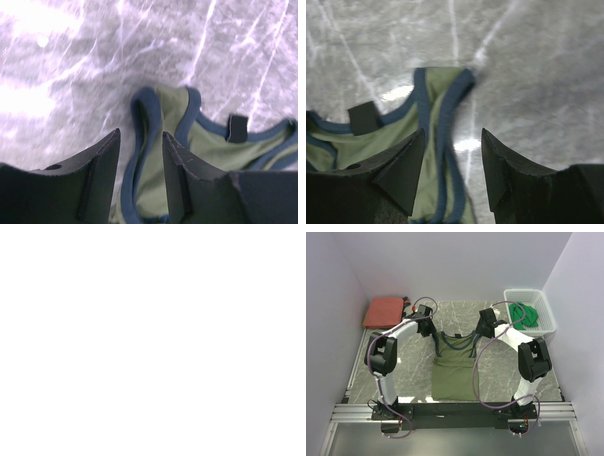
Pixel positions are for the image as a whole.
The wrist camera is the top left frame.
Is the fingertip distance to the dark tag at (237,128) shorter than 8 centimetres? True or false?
false
